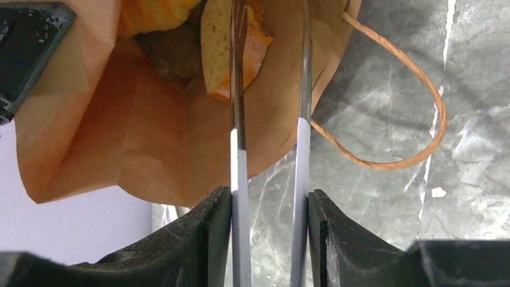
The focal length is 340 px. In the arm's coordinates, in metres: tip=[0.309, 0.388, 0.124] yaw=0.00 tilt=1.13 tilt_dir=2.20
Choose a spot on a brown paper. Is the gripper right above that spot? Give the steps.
Brown paper: at (112, 130)
Spot straight below the gripper: (413, 179)
Error right in the image ~ -0.179 m
Error up in the image ~ 0.033 m
Image right, in the arm's axes = (cos(yaw), sin(yaw)) = (cos(0.00), sin(0.00)) = (1.000, 0.000)
Image up, in the arm's axes = (-sin(yaw), cos(yaw)) = (0.000, 1.000)
Move = error right * image right + error up * image up = -0.179 * (1.000, 0.000) + 0.033 * (0.000, 1.000) = (-0.179, 0.033) m
New position = tip + move = (0.309, 0.388) + (-0.179, 0.033) = (0.130, 0.421) m
Length of the move = sqrt((-0.179)**2 + 0.033**2) = 0.182 m
Lined up (within 0.02 m)? 0.182 >= 0.02, so no
